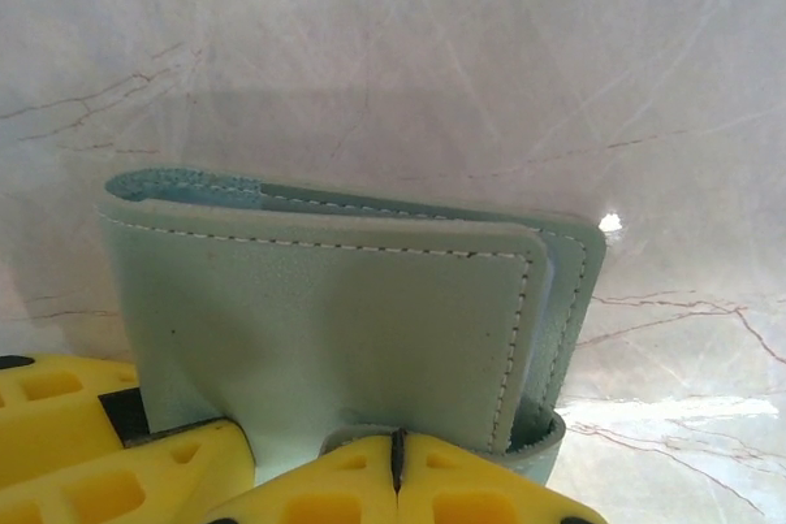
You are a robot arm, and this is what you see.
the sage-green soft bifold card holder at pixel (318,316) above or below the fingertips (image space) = above
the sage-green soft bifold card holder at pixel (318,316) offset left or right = left by 0.012 metres
